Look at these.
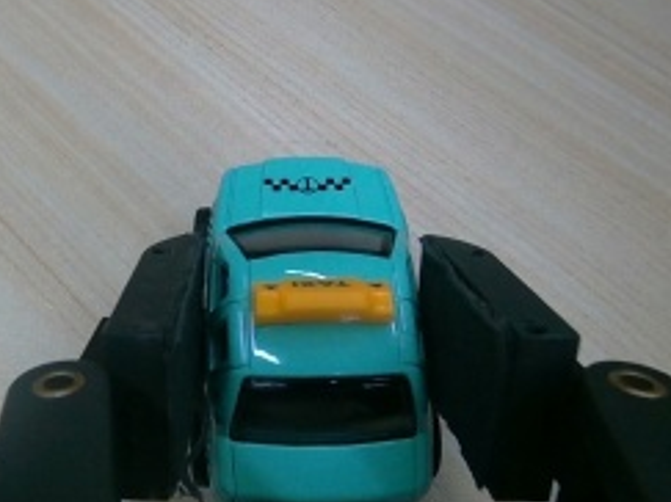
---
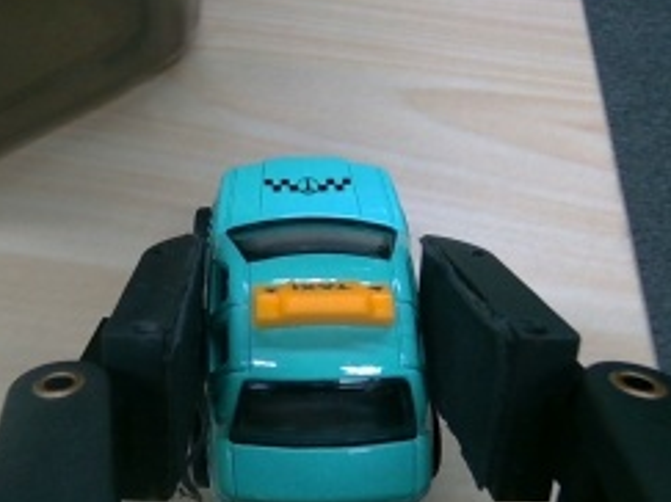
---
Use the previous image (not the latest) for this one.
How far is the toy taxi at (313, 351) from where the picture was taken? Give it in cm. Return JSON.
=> {"value_cm": 8.2}
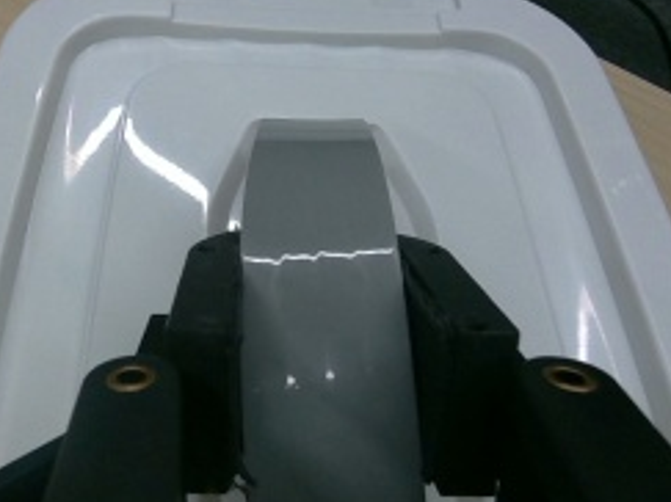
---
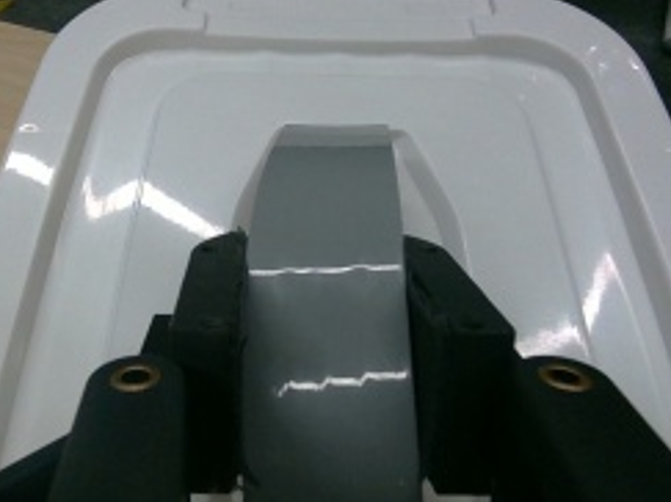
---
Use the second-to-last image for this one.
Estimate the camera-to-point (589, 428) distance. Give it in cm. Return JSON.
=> {"value_cm": 6.6}
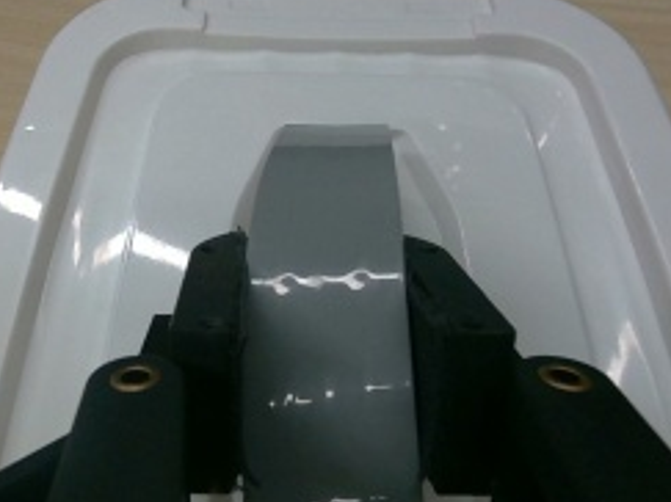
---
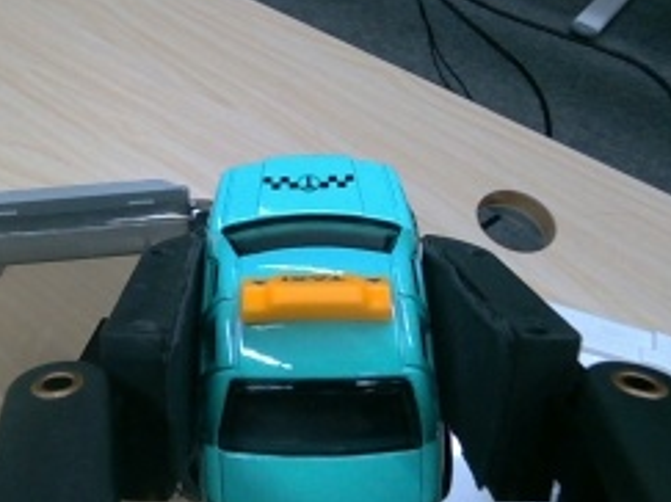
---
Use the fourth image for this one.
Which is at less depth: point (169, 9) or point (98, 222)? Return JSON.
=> {"value": "point (98, 222)"}
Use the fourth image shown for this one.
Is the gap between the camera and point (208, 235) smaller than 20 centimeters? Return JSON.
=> {"value": true}
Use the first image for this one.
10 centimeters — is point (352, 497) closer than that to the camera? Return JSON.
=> {"value": true}
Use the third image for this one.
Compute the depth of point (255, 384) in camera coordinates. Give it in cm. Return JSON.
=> {"value_cm": 8.3}
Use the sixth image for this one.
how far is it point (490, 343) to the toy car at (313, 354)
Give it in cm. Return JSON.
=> {"value_cm": 2.3}
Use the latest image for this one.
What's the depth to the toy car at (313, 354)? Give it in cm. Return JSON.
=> {"value_cm": 8.3}
